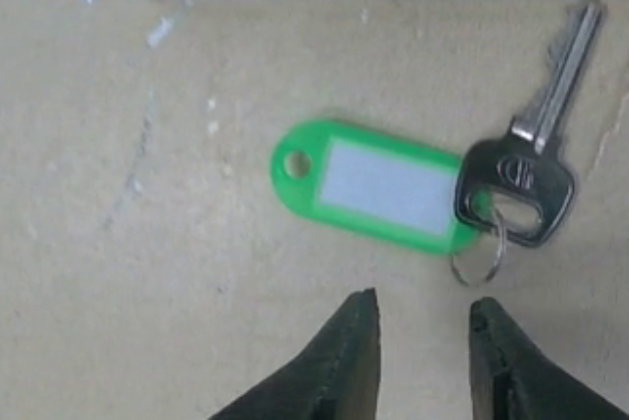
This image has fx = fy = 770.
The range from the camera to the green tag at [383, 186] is 16.8 cm.
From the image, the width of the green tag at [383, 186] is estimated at 2.2 cm.
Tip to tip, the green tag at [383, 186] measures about 4.1 cm.
